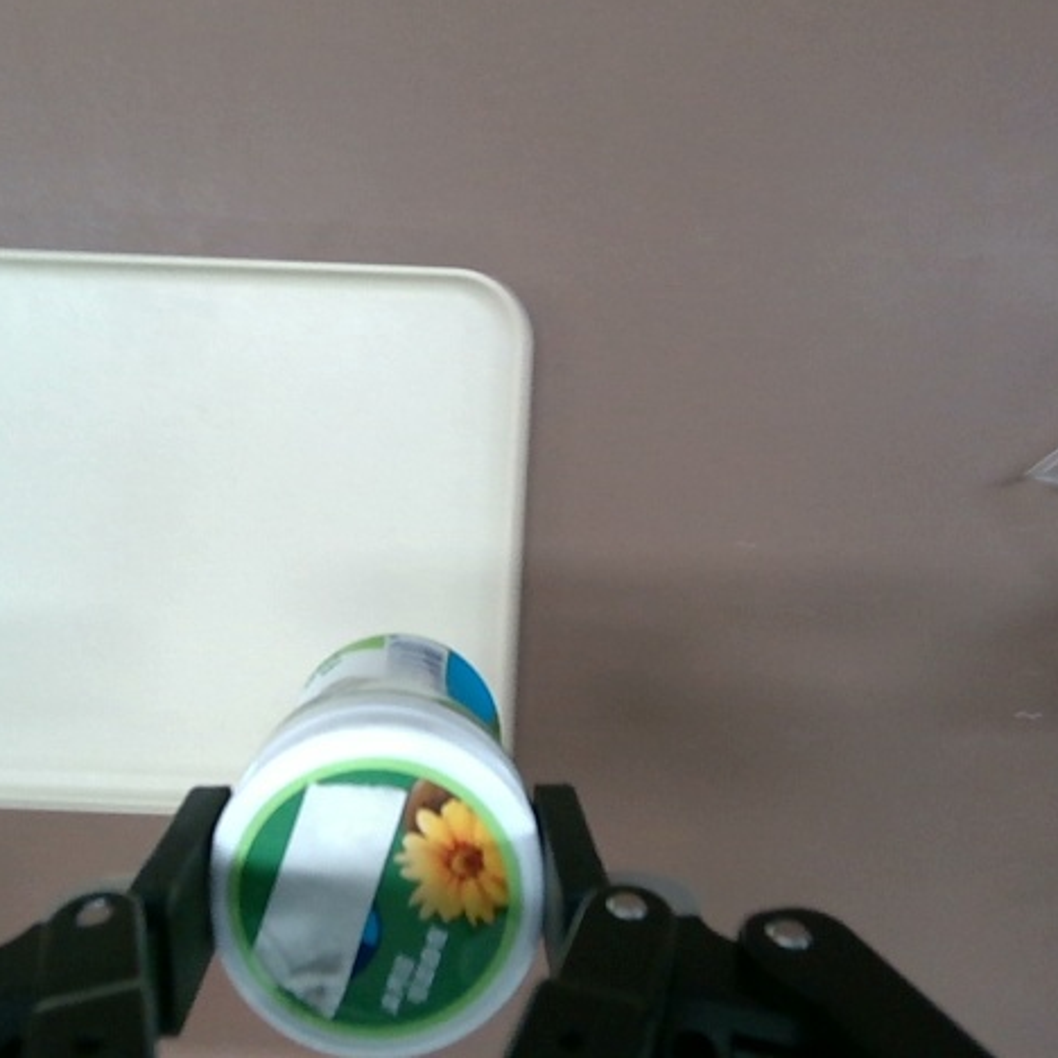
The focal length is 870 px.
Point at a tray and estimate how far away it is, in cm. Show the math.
Pixel: (55, 509)
Opposite edges: (95, 808), (121, 257)
Size in pixels = √((121 - 95)² + (808 - 257)²) = 552 px
True size ≈ 27.5 cm
Distance = focal length · true size / size in pixels = 870 · 27.5 / 552 = 43.3 cm
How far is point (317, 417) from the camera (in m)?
0.417
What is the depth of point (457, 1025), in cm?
13.9
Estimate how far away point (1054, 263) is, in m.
0.411
